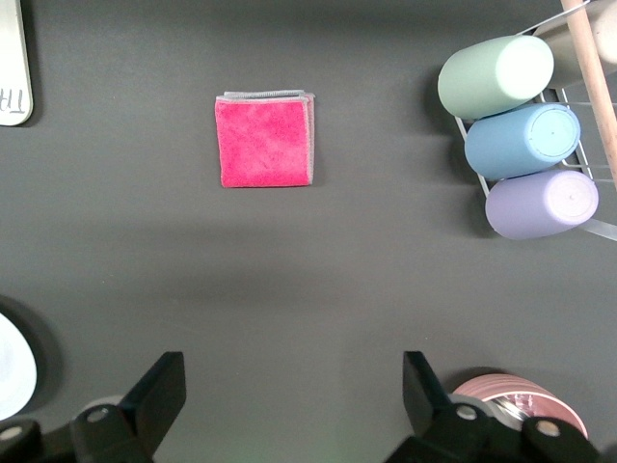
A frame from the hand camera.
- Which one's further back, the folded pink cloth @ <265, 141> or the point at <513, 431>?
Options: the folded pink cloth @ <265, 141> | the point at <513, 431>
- the folded pink cloth @ <265, 141>
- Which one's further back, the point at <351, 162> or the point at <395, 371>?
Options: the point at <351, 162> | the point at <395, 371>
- the point at <395, 371>
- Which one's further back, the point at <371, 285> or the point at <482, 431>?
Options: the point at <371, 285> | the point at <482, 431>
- the point at <371, 285>
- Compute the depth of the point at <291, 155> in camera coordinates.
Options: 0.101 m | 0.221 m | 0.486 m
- 0.486 m
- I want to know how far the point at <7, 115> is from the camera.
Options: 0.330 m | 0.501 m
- 0.501 m
